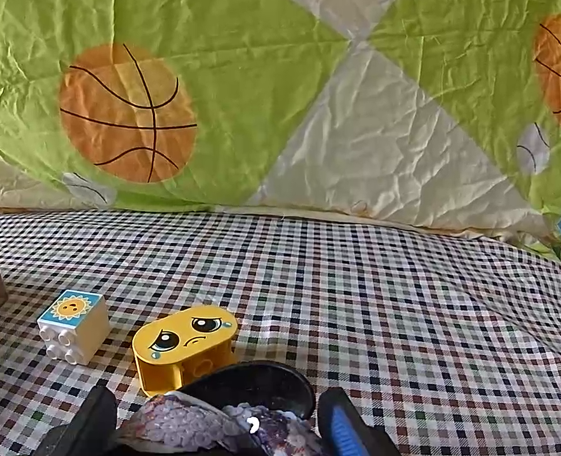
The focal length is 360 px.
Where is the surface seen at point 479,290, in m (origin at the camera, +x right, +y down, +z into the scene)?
(0.198, 0.051, 0.313)

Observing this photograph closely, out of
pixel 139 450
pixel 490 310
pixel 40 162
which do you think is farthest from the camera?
pixel 40 162

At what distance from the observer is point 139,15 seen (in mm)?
305

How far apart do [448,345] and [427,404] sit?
67 millimetres

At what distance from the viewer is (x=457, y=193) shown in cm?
39.6

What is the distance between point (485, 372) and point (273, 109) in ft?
0.983

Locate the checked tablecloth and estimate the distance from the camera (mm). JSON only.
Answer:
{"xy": [417, 363], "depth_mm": 222}

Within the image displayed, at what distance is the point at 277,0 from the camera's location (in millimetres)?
313

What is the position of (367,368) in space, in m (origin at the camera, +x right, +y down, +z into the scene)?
(0.058, 0.086, 0.214)

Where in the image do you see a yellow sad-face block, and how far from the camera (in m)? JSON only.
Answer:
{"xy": [184, 353], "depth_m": 0.171}

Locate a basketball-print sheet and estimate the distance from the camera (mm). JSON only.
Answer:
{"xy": [211, 68], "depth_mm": 335}

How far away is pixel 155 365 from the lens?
0.537 ft

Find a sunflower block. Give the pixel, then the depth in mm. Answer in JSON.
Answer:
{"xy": [72, 324], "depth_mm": 181}

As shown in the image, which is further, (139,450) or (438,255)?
(438,255)

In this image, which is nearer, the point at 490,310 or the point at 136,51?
the point at 490,310

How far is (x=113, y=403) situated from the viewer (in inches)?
3.65

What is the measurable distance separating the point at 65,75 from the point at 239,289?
297 millimetres

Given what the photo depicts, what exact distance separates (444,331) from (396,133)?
8.34 inches

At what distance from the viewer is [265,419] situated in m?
0.093

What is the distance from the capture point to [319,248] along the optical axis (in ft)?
1.189

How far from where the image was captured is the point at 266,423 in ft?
0.299
